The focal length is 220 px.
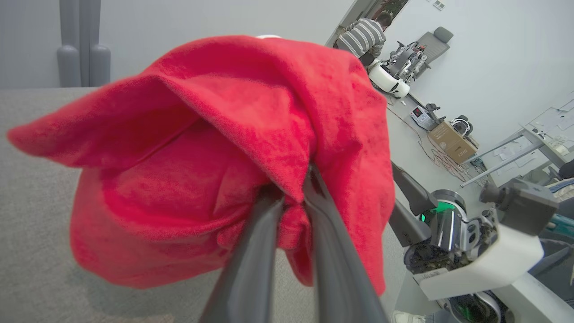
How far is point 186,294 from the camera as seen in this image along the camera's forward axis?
0.190m

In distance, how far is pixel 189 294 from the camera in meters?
0.192
